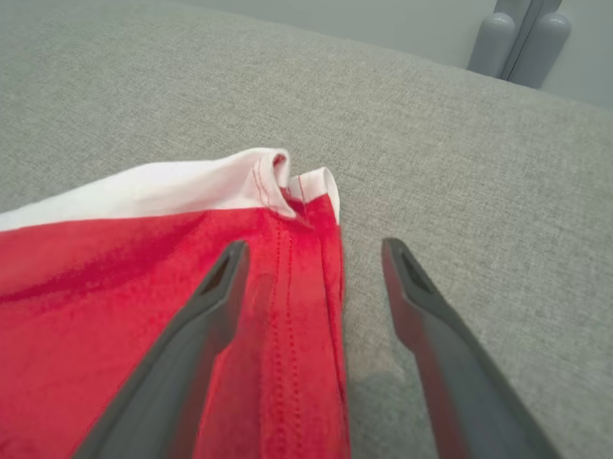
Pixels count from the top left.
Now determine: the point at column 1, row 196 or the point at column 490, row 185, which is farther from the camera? The point at column 1, row 196 is farther.
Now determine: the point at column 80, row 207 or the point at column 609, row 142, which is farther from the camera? The point at column 609, row 142 is farther.
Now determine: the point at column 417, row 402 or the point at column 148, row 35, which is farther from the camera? The point at column 148, row 35 is farther.
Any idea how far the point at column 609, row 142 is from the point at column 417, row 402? Around 5.6in.
